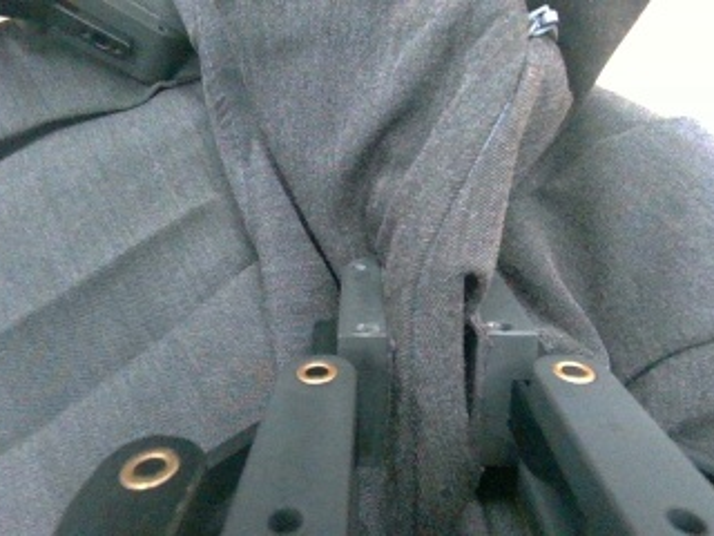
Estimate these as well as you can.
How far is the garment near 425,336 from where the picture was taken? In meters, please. I'd say 0.082 meters.
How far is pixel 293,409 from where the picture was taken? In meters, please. I'd say 0.064 meters.
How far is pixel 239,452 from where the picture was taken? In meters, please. I'd say 0.067 meters.
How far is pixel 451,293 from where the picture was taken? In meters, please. I'd say 0.082 meters.
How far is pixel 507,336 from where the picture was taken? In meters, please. I'd say 0.075 meters.
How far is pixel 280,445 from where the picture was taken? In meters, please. I'd say 0.058 meters.
